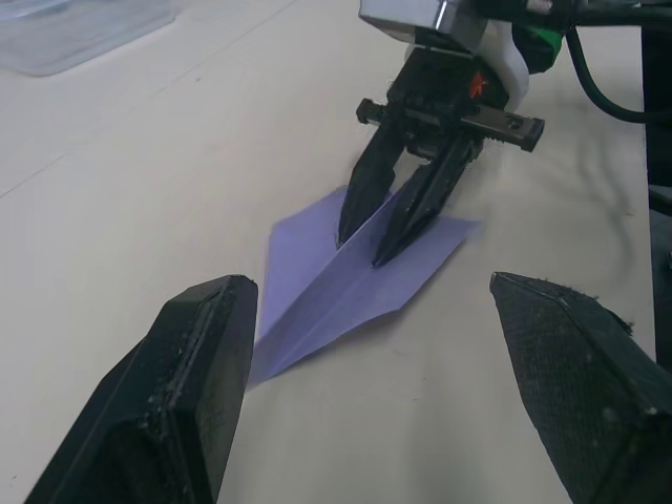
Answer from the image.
Q: what's the real distance the airplane at (x=315, y=294) to the surface at (x=225, y=422)
I need it in cm. Number only.
A: 11.7
Q: Compare the depth of the surface at (x=562, y=170) and the airplane at (x=315, y=294); which is closer to the camera?
A: airplane at (x=315, y=294)
Q: Camera distance of the surface at (x=595, y=392), in cm? Number only.
A: 6.2
Q: From the surface at (x=562, y=170), how far is the surface at (x=595, y=392), in cm? Number only.
A: 22.1
Q: Which lies at the greater depth: the surface at (x=611, y=154) or the surface at (x=225, y=422)?
A: surface at (x=611, y=154)
Q: What depth would a depth sensor at the camera report for the surface at (x=328, y=412), in cm? Number only.
A: 16.6
